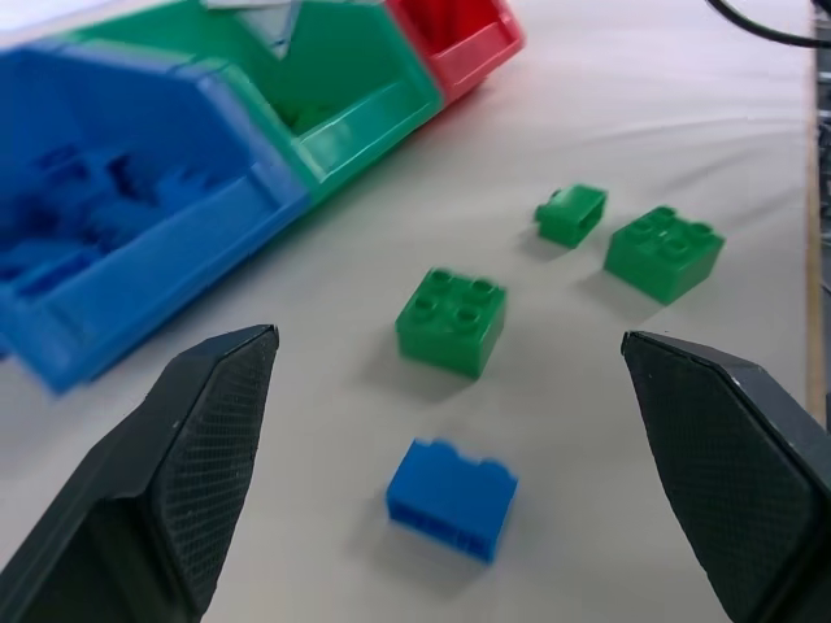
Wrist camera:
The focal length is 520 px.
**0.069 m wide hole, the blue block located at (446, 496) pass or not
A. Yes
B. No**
A

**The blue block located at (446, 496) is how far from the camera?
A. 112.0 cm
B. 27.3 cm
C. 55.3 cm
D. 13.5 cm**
D

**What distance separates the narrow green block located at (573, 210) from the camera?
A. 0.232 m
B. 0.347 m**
A

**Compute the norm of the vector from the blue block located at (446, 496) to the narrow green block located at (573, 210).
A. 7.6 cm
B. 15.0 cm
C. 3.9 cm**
B

